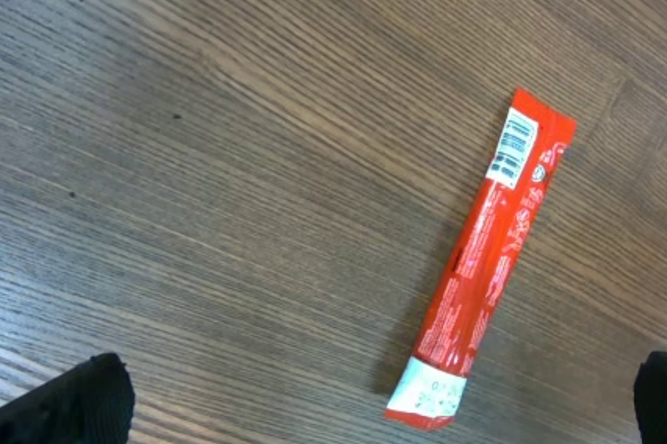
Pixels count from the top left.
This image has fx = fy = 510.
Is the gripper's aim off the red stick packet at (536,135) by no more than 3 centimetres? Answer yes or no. No.
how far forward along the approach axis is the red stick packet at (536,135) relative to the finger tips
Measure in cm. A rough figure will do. 15
